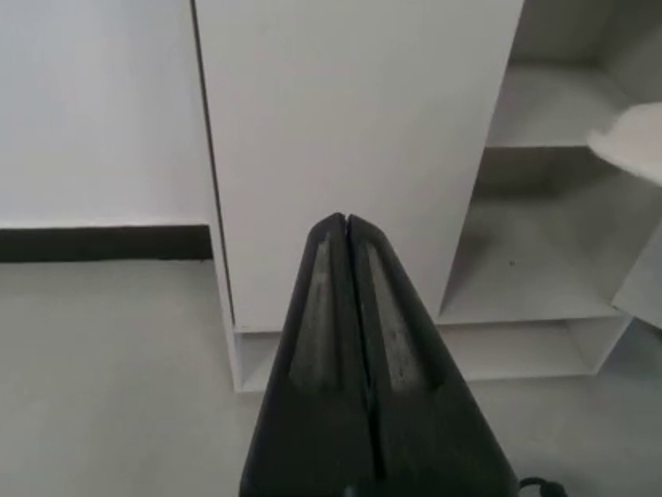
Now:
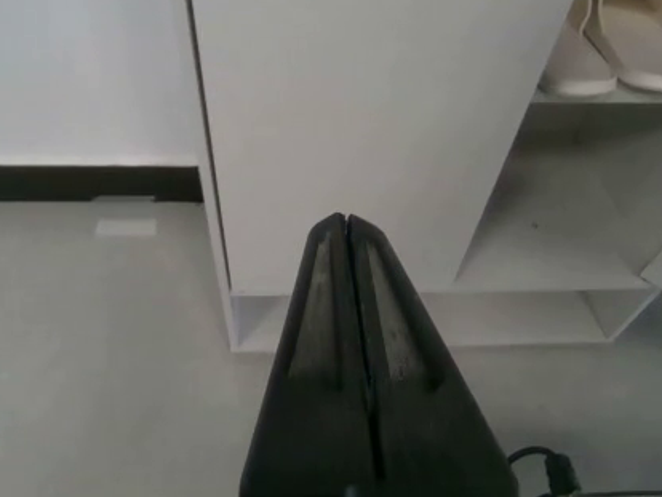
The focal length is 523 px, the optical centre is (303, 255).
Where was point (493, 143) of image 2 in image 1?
[460, 183]
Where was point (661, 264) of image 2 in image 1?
[627, 290]
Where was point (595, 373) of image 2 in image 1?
[582, 403]
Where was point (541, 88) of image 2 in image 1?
[498, 137]
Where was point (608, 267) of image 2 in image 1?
[581, 299]
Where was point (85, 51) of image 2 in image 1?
[103, 125]
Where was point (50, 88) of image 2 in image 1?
[70, 158]
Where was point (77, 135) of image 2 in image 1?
[92, 199]
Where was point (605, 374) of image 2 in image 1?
[592, 404]
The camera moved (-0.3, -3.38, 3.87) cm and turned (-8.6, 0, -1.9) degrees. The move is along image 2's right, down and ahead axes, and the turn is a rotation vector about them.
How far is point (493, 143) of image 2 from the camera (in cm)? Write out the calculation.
Match in image 1: (460, 183)
Lens distortion: small
Without the rotation = (460, 183) rotated by (8.6, 0, 1.9) degrees = (469, 106)
Shift in y = 106 - 143 = -37 px
Pixels from centre = 106 - 255 = -149 px
Depth = (focal length * move down - pixels from centre * move ahead) / shift = (523 * (-3.38) - (-149) * 3.87) / (-37) = (-1767.74 - (-576.63)) / (-37) = -1191.11 / (-37) = 32.2 cm
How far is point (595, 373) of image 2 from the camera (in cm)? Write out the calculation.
Match in image 1: (582, 403)
Lens distortion: small
Without the rotation = (582, 403) rotated by (8.6, 0, 1.9) degrees = (570, 330)
Shift in y = 330 - 373 = -43 px
Pixels from centre = 330 - 255 = 75 px
Depth = (focal length * move down - pixels from centre * move ahead) / shift = (523 * (-3.38) - 75 * 3.87) / (-43) = (-1767.74 - 290.25) / (-43) = -2057.99 / (-43) = 47.9 cm
